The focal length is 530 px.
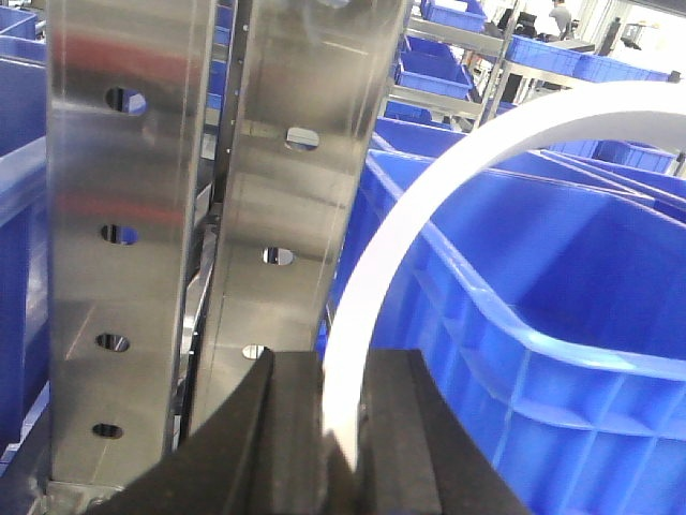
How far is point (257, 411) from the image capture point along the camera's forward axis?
0.306ft

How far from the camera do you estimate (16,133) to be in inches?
17.77

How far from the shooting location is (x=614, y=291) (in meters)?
0.560

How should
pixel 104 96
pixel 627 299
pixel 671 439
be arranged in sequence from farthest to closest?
1. pixel 627 299
2. pixel 671 439
3. pixel 104 96

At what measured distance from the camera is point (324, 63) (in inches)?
6.85

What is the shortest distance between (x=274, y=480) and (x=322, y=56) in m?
0.133

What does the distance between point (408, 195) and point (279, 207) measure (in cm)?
8.7

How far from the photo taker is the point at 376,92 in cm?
18.1

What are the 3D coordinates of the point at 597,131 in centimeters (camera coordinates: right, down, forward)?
(6.1, -2.3, 12.1)

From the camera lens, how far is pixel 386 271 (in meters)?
0.120

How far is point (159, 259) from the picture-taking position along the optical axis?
20.1 centimetres

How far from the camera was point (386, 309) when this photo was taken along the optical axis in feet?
1.229

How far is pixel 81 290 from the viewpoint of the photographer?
206mm

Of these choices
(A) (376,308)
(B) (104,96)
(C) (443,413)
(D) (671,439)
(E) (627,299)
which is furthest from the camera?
(E) (627,299)

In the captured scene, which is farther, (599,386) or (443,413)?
(599,386)

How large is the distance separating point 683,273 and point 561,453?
0.353 m

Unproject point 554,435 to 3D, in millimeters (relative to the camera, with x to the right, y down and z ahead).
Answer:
(91, 81, 215)

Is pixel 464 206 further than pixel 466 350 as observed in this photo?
Yes

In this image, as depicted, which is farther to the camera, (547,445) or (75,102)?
(547,445)

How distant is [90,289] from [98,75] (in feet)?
0.271

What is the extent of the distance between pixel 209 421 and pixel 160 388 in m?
0.151

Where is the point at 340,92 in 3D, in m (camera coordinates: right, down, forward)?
(0.003, -0.048, 0.180)
